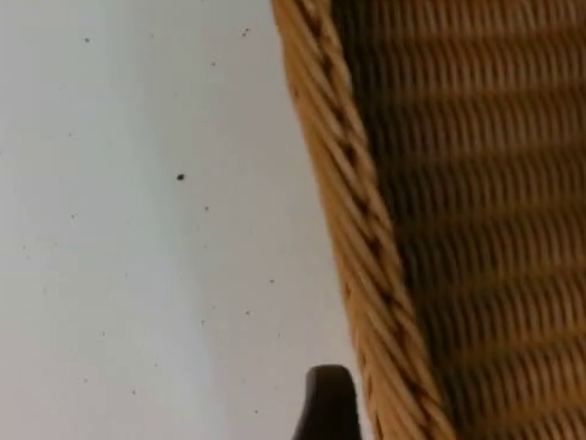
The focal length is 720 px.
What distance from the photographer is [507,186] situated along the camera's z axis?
27.0cm

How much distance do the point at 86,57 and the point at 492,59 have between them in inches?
5.87

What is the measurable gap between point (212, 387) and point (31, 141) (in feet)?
0.326

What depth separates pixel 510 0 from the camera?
0.933 feet

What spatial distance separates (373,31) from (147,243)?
112 millimetres

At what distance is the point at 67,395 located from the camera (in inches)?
8.66

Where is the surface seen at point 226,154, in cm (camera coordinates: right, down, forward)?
(-2.4, -2.3, 25.4)

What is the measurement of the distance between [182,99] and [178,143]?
1.6 cm

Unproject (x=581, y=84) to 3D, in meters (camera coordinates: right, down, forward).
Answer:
(0.112, -0.053, 0.288)

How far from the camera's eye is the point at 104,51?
0.250 meters

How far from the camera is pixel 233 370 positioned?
24.0 cm

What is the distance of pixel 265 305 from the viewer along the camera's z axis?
0.816ft

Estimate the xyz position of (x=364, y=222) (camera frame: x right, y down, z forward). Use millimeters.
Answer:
(19, 1, 192)

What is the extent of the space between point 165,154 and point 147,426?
0.294 ft

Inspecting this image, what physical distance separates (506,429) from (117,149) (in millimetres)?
162

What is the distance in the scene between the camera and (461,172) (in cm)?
26.6

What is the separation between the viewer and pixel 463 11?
277mm

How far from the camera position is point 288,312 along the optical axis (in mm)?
251
